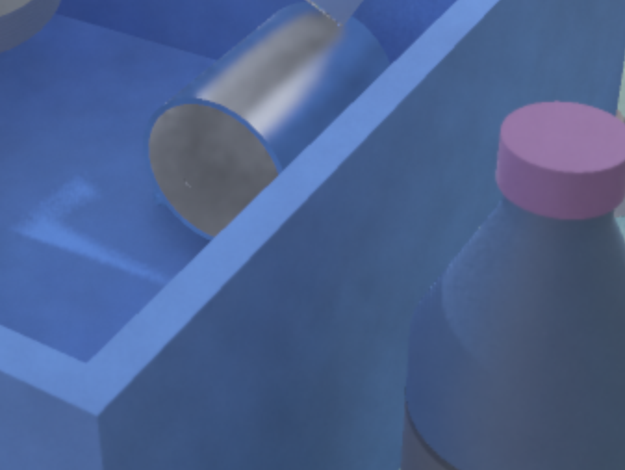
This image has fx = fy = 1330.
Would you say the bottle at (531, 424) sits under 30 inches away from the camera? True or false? true
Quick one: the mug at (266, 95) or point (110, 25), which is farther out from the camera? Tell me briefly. It would be point (110, 25).
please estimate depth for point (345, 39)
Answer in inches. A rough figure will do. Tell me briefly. I'd say 24 inches.
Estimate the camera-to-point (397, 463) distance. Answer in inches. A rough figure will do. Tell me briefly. Its depth is about 20 inches.
